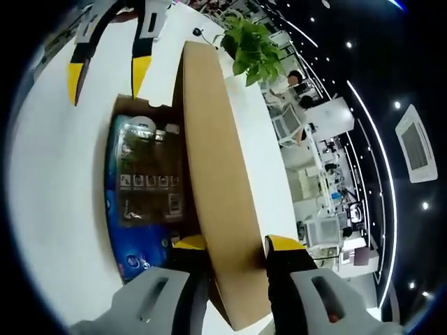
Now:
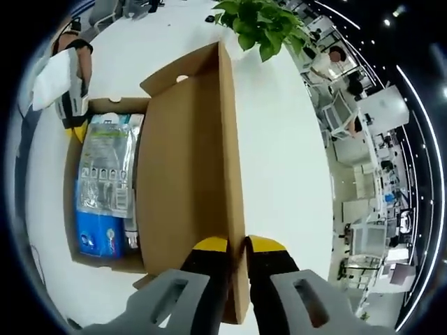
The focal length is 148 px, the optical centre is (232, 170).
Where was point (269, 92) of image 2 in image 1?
[245, 111]
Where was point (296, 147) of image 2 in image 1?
[265, 157]
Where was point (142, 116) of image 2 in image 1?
[178, 126]
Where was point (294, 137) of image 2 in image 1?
[263, 149]
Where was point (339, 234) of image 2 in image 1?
hidden
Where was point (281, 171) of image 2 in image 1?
[258, 175]
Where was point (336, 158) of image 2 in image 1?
hidden
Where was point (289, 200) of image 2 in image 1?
[266, 197]
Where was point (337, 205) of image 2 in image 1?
hidden
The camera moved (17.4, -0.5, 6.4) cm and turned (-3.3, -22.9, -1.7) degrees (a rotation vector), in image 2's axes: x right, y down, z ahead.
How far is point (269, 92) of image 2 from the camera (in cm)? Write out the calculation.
In image 1: (245, 111)
Lens distortion: too large to triangulate
Depth ~ 50.6 cm
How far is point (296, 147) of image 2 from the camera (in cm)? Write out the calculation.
In image 1: (265, 157)
Lens distortion: too large to triangulate
Depth ~ 49.4 cm
